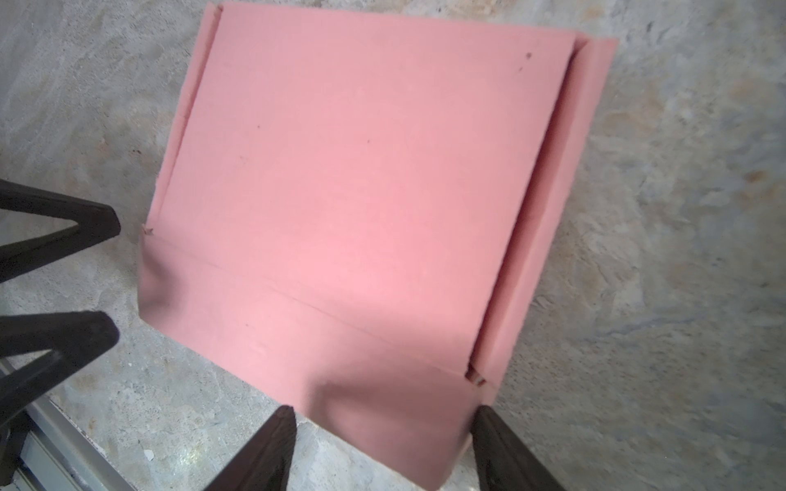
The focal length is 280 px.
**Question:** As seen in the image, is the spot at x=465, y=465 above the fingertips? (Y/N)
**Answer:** N.

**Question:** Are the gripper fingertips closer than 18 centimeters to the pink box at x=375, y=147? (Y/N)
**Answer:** Y.

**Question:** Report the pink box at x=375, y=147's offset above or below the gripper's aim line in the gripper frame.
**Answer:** 7.8 centimeters up.

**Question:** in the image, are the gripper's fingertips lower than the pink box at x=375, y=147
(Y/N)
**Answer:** Y.

